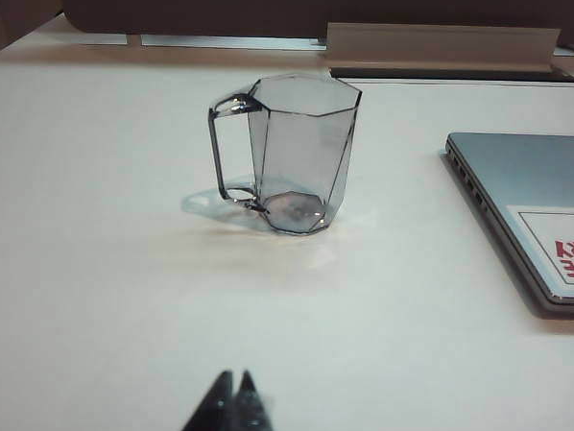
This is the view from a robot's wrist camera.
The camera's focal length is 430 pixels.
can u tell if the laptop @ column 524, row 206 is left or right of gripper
Right.
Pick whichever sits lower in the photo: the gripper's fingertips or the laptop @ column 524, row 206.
The gripper's fingertips.
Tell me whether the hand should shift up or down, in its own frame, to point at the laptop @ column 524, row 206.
Down.
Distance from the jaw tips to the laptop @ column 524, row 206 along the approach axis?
0.238 m.
